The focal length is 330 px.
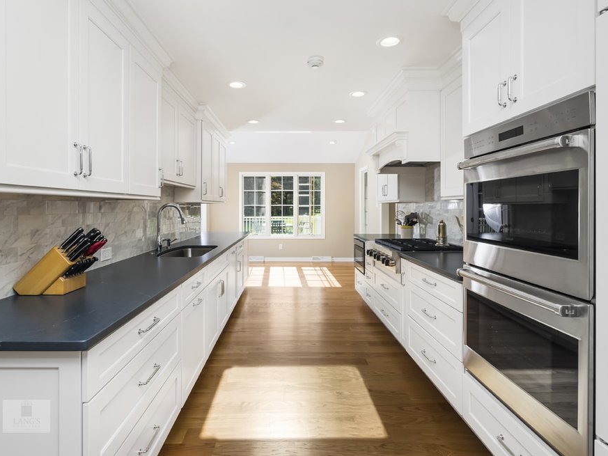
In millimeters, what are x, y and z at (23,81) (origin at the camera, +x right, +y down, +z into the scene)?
(-933, -488, 1079)

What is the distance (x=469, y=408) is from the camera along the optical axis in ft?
5.69

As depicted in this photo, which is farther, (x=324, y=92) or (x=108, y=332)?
(x=324, y=92)

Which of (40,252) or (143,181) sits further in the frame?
(143,181)

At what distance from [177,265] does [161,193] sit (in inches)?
53.9

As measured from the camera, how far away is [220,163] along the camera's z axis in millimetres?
4596

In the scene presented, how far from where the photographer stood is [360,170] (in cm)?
769

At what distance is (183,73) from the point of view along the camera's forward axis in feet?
9.05

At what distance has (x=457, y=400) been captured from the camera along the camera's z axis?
1.85 m

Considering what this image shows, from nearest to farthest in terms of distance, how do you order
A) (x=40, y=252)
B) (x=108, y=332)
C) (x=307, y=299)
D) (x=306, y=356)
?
1. (x=108, y=332)
2. (x=40, y=252)
3. (x=306, y=356)
4. (x=307, y=299)

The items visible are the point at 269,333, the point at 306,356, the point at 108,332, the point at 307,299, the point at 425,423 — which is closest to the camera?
the point at 108,332

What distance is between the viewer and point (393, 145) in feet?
10.2

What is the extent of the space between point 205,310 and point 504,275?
1.87 m

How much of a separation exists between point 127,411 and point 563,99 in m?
1.90

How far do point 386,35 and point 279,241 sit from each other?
6.21m

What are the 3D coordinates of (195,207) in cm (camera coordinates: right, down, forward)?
(-146, -28, 443)

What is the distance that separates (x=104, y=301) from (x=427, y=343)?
192 centimetres

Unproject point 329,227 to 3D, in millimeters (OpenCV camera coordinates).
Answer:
(598, -16, 8139)

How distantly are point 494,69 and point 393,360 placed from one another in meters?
2.18

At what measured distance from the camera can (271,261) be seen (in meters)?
7.96

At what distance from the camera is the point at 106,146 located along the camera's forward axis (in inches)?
63.5

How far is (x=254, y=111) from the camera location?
3828mm
